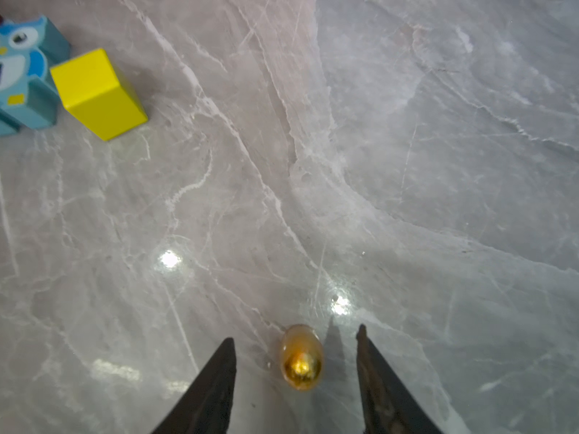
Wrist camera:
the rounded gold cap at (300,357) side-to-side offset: Right 0.1 centimetres
